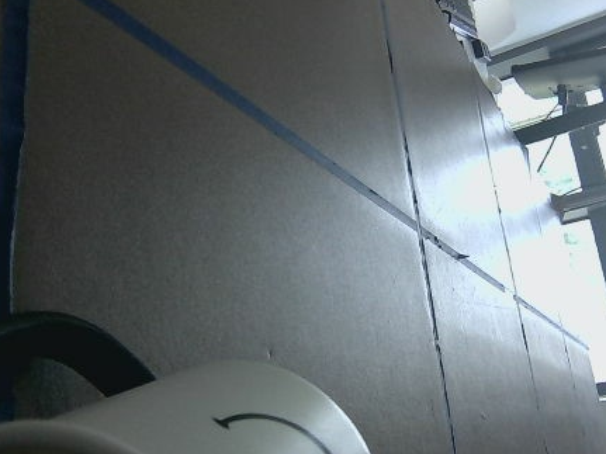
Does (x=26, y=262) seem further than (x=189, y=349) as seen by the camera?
No

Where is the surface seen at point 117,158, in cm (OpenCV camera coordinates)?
(-7.3, -2.7, 26.4)

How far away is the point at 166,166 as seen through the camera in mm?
289

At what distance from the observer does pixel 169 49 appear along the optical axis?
1.029 feet

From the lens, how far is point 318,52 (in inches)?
18.63

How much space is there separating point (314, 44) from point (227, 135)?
16.2 cm

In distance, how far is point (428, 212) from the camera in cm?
61.5

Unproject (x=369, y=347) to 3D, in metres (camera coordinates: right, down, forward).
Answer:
(0.043, 0.079, 0.421)

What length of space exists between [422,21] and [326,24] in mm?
340

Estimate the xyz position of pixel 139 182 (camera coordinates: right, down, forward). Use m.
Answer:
(-0.066, -0.018, 0.271)

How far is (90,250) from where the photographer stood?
239mm

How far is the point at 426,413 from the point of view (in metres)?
0.482

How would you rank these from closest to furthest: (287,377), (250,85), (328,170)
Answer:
(287,377)
(250,85)
(328,170)

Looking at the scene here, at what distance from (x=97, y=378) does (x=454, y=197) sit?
0.562m

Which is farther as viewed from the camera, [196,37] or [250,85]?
[250,85]

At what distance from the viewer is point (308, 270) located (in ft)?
1.236

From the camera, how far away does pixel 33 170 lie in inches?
8.94

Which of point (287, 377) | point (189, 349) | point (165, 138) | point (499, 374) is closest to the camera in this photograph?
point (287, 377)

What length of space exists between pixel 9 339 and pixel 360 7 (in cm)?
48.1

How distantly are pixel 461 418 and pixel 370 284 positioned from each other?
0.185m

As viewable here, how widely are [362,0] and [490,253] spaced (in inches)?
14.33

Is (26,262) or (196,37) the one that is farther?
(196,37)

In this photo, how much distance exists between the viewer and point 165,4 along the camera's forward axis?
12.59 inches
